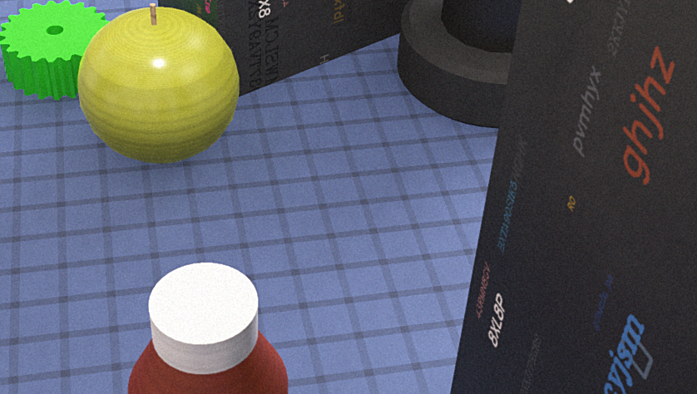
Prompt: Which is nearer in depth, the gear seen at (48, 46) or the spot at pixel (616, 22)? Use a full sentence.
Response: When the gear seen at (48, 46) and the spot at pixel (616, 22) are compared by distance to the camera, the closer is the spot at pixel (616, 22).

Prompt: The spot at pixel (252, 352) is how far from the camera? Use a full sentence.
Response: The distance from the camera to the spot at pixel (252, 352) is 311 mm.

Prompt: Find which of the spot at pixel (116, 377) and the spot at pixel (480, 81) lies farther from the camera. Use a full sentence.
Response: Given the spot at pixel (116, 377) and the spot at pixel (480, 81), the farther one from the lens is the spot at pixel (480, 81).

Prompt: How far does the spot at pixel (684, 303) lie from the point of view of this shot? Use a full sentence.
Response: The estimated depth of the spot at pixel (684, 303) from the camera is 244 mm.

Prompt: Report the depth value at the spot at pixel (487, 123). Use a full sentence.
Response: From where the picture was taken, the spot at pixel (487, 123) is about 553 mm away.

